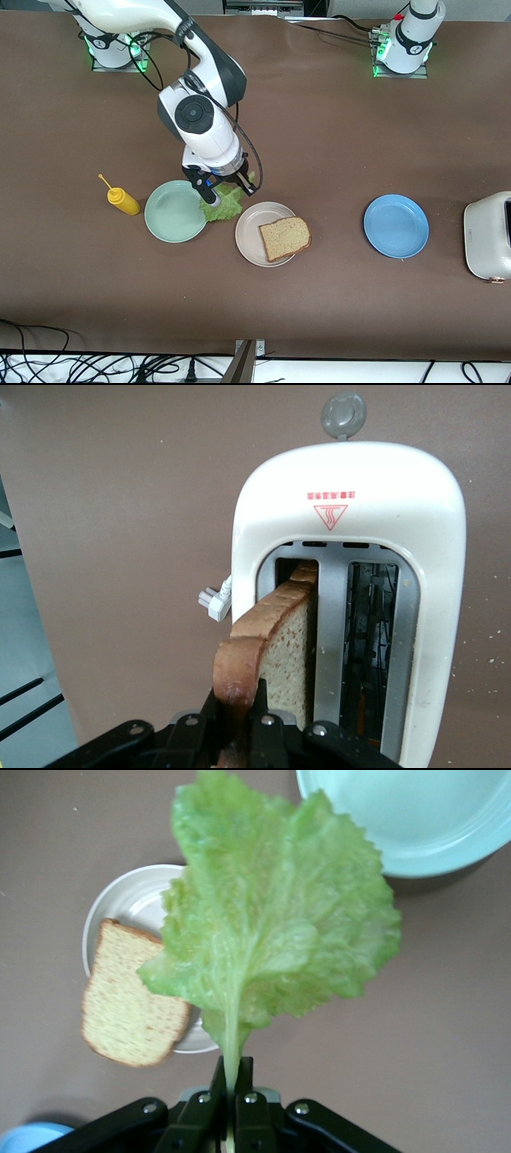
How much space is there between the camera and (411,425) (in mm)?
274

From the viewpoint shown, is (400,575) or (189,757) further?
(400,575)

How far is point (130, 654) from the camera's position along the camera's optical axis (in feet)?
1.491

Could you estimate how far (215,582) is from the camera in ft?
1.240

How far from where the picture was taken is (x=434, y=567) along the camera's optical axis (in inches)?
5.92

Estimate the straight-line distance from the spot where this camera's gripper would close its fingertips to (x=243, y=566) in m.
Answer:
0.073

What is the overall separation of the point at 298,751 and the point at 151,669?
0.386m

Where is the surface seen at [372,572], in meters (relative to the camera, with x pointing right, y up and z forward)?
(0.064, 0.004, 0.172)

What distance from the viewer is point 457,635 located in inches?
11.91

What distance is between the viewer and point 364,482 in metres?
0.149

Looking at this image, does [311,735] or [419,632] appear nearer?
[311,735]

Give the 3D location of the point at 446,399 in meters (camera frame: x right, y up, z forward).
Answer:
(0.160, 0.154, 0.260)

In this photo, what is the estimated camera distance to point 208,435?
1.101 ft

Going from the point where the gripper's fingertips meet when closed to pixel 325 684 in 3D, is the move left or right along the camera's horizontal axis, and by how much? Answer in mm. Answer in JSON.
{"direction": "right", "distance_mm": 52}

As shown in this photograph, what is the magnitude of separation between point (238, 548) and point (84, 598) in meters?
0.375

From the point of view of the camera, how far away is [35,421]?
411 millimetres

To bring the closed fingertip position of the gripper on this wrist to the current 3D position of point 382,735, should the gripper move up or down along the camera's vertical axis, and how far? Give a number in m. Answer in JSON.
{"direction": "down", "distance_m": 0.031}

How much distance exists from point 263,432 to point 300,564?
0.185 m

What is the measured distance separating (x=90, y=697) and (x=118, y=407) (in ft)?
1.448

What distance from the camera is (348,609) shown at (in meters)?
0.178

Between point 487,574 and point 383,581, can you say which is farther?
point 487,574

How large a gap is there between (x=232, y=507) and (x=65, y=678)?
428mm

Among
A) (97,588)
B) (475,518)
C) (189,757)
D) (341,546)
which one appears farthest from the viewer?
(97,588)

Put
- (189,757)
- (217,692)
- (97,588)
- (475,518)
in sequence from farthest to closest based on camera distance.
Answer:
1. (97,588)
2. (475,518)
3. (217,692)
4. (189,757)

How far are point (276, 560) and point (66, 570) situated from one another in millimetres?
406

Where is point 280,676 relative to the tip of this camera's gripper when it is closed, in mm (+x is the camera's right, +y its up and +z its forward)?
(22, 10, 4)

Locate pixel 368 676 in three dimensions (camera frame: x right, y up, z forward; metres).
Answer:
(0.067, -0.059, 0.188)
